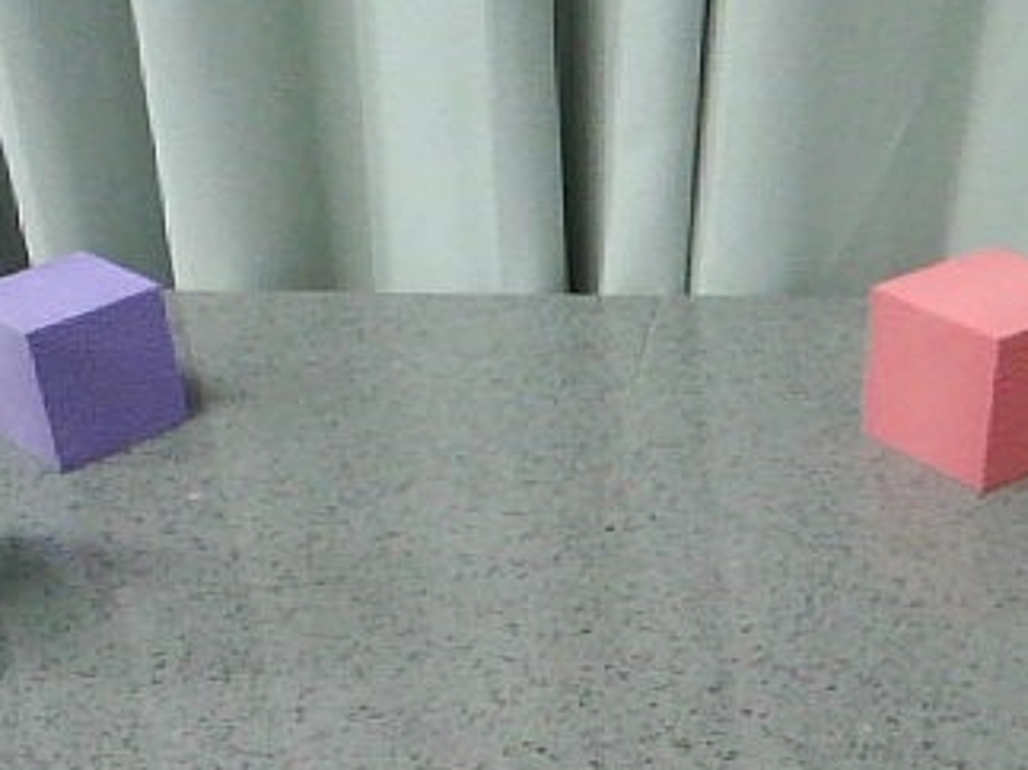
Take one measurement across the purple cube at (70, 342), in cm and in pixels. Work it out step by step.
Actual size ~ 8.0 cm
Endpoints: (45, 266), (107, 453)
Size in the image = sqrt((107 - 45)**2 + (453 - 266)**2) = 197 px
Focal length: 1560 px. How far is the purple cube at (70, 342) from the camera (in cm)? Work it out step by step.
Distance = focal length * actual size / size in the image = 1560 * 8.0 / 197 = 63.4 cm
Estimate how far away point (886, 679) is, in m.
0.468
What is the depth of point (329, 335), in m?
0.710
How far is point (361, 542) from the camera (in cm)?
55.5
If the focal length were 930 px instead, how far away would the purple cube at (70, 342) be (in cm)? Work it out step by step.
Distance = focal length * actual size / size in the image = 930 * 8.0 / 197 = 37.8 cm
